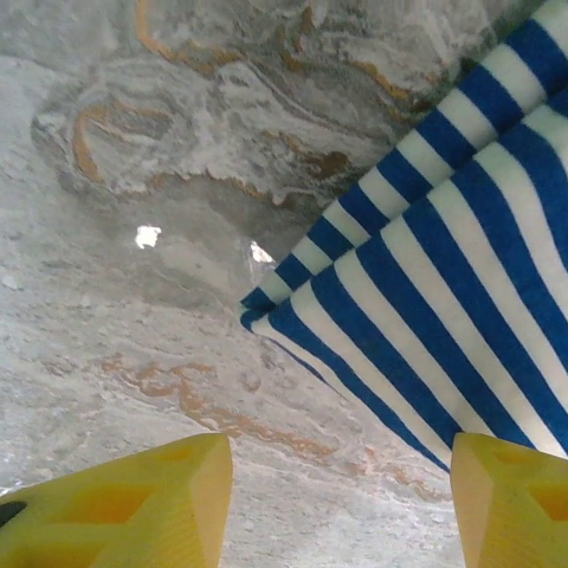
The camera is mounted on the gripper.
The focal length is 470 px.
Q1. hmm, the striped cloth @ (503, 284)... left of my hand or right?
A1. right

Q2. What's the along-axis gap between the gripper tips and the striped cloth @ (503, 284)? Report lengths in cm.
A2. 1.1

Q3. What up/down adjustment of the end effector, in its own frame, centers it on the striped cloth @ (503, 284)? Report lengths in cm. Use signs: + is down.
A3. -3.4

